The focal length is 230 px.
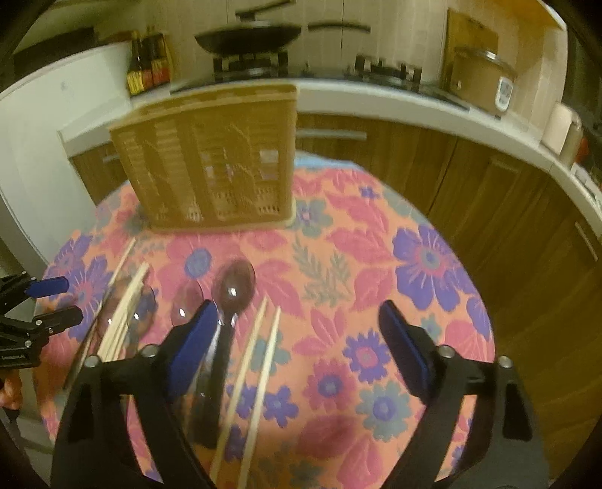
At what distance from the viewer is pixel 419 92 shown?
1.394 feet

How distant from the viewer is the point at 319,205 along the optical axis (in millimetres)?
286

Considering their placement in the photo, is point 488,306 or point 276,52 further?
point 488,306

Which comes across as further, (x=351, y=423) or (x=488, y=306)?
(x=488, y=306)

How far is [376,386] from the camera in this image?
0.152 meters

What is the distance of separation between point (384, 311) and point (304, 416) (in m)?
0.109

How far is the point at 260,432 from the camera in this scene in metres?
0.128

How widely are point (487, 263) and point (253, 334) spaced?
0.971 metres

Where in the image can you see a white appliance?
[34, 151]

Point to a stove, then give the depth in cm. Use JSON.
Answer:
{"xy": [251, 66], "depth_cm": 51.0}

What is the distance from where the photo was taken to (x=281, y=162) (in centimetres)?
20.1

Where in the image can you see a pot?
[481,75]

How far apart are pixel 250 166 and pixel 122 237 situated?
0.209m

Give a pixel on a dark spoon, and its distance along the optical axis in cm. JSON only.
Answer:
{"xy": [233, 286], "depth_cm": 19.0}

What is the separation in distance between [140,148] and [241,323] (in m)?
0.189

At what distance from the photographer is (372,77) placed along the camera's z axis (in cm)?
47.3

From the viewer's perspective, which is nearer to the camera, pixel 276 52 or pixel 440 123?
pixel 440 123

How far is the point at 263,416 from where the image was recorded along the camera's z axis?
0.449ft

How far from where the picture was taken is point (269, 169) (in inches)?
8.07

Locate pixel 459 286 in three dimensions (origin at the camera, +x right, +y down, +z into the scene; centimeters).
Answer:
(17.8, 4.7, 21.1)

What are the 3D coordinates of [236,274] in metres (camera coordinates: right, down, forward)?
(-0.056, 0.026, 0.195)
